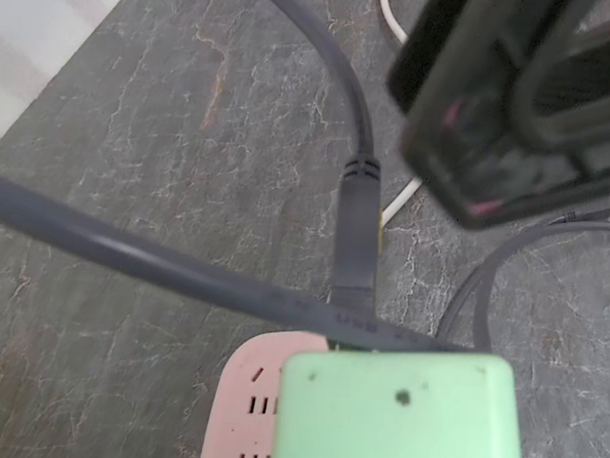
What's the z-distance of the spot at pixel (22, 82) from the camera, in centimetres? ~53.2 cm
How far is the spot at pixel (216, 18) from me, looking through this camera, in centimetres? ~49.9 cm
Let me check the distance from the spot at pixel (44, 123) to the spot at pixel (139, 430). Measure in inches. ~10.9 in
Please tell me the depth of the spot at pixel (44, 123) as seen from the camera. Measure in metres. ~0.483 m
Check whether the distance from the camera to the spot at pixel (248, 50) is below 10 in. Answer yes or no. no
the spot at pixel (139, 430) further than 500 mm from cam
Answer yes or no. no
